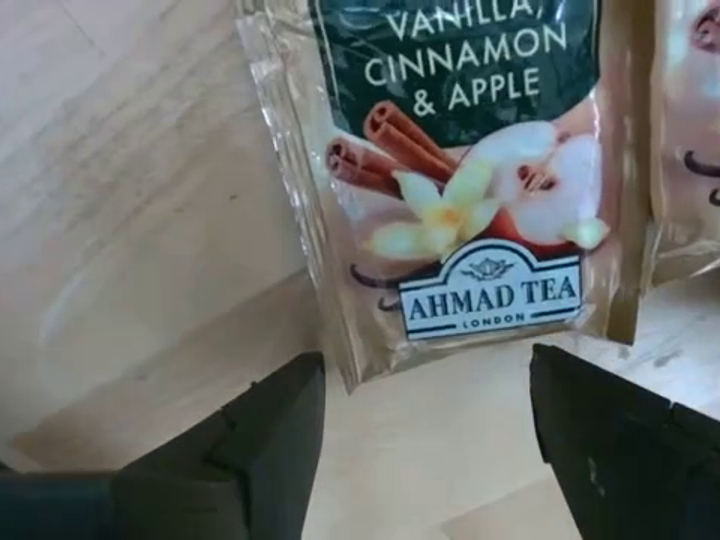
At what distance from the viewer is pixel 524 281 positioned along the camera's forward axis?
0.092 meters

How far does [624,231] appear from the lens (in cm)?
9.0

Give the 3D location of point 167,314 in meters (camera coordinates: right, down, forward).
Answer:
(-0.037, 0.008, 0.094)

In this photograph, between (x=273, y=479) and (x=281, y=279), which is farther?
(x=281, y=279)

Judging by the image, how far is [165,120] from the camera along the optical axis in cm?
7.7

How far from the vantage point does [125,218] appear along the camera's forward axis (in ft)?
0.277

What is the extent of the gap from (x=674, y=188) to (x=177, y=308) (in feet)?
0.309

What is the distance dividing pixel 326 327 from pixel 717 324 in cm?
8.8

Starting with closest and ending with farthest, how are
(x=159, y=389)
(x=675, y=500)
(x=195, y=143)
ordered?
(x=675, y=500)
(x=195, y=143)
(x=159, y=389)

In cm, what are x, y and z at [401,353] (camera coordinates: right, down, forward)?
(0.8, 1.7, 9.8)

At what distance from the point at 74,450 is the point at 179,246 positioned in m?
0.060

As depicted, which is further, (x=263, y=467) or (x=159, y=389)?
(x=159, y=389)

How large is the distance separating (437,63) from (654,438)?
6.2 centimetres

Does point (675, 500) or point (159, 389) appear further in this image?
point (159, 389)

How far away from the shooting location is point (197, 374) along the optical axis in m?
0.102

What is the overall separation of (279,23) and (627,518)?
8.9cm

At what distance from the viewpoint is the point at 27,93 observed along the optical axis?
7.4cm

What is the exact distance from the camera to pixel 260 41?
7.3 centimetres

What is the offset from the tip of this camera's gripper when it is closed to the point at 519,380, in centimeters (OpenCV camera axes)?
(2.2, 0.5, 0.1)

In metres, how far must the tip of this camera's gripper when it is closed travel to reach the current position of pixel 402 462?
0.029

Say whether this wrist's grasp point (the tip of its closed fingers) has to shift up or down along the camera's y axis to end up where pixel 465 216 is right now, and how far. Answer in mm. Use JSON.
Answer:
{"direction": "up", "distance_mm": 30}

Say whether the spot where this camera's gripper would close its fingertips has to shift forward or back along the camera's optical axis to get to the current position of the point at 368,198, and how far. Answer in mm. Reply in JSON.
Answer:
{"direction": "back", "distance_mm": 25}

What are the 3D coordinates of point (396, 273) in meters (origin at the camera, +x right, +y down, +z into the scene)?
(0.007, 0.001, 0.091)

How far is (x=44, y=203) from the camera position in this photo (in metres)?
0.082

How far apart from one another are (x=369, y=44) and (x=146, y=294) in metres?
0.059

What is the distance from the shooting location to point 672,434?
63mm

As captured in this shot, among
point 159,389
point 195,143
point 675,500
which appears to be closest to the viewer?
point 675,500
